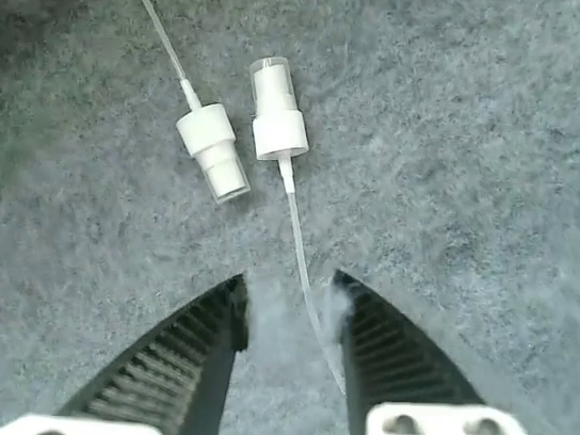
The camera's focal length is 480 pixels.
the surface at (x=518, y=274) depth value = 20 cm
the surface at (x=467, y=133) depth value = 20 cm
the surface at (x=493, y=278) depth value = 20 cm
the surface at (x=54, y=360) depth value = 25 cm
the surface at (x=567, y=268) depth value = 20 cm
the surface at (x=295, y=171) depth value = 22 cm
